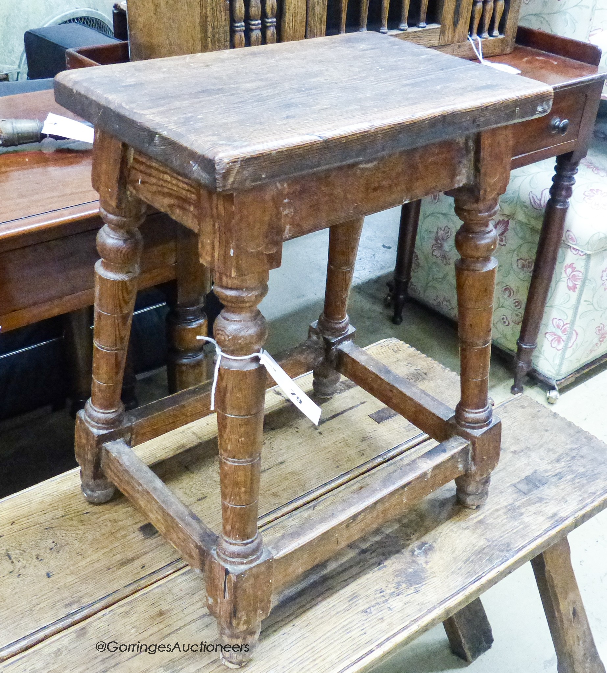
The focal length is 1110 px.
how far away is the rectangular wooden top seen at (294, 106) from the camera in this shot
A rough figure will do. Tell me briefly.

I'd say 95 centimetres.

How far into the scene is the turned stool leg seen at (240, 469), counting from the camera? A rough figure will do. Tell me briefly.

Somewhere near 95 centimetres.

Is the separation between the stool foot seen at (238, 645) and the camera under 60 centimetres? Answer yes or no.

no

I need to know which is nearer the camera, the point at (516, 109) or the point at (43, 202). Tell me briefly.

The closer one is the point at (516, 109).

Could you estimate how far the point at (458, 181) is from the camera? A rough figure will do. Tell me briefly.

Its depth is about 102 centimetres.

